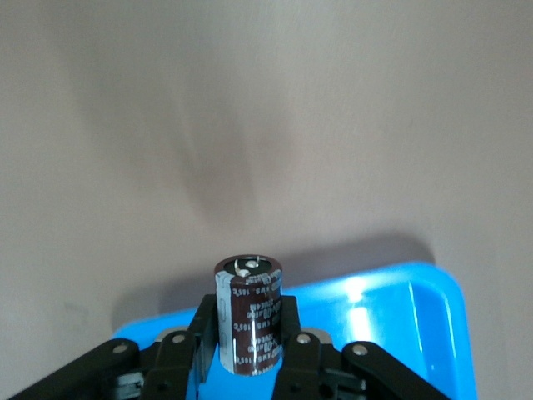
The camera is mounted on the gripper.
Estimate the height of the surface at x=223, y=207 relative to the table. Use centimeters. about 0.0 centimetres
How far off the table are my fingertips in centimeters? about 8.7 centimetres
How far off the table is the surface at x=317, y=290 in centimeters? about 3.5 centimetres
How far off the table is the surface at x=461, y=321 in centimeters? about 3.4 centimetres
